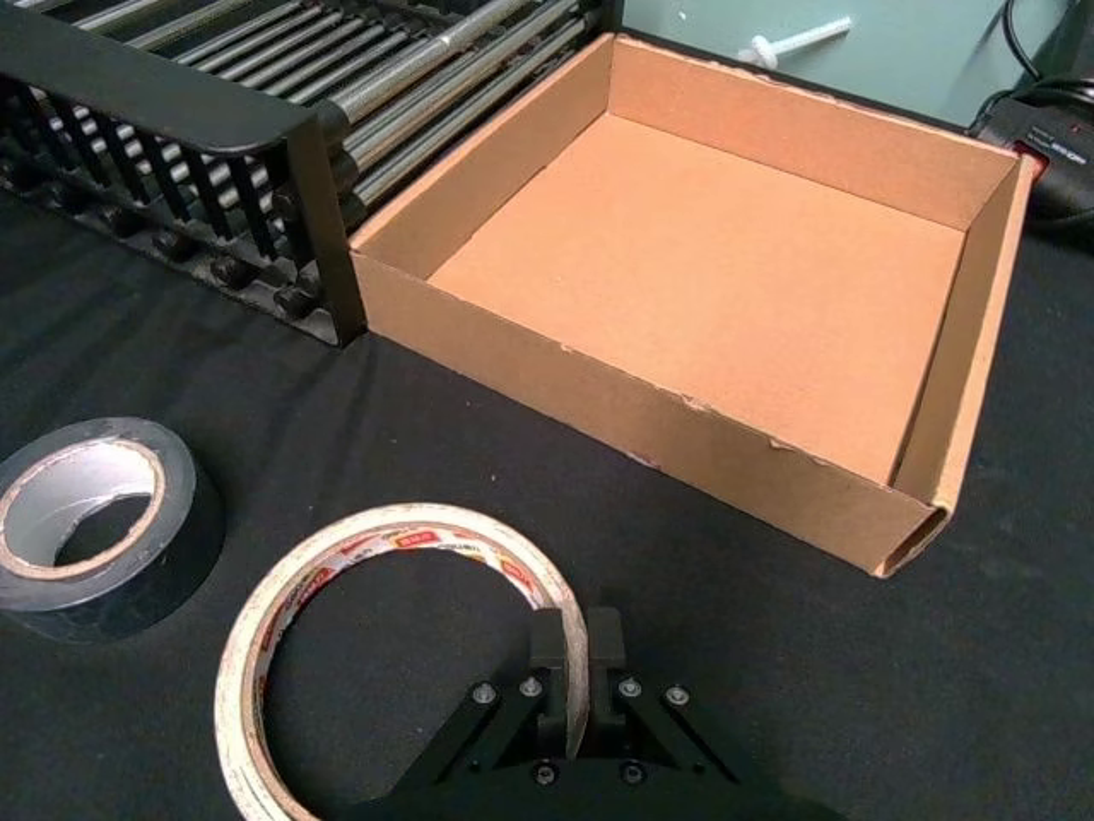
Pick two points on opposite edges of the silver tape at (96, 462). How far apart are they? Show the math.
Actual size ≈ 6.1 cm
Edge pixels: (111, 419), (111, 638)
Apparent size = 638 − 419 = 219 px
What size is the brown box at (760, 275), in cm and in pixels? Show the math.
Actual size ≈ 20.2 cm
Edge pixels: (473, 135), (983, 384)
Apparent size = √((983 − 473)² + (384 − 135)²) = 568 px
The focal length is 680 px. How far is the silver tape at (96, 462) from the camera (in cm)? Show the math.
Distance from the camera = focal length × actual size / apparent size = 680 × 6.1 / 219 = 18.9 cm
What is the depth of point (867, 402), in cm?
24.3
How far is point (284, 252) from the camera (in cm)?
25.3
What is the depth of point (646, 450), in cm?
21.7
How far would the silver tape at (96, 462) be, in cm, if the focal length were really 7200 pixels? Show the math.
Distance from the camera = focal length × actual size / apparent size = 7200 × 6.1 / 219 = 200.5 cm
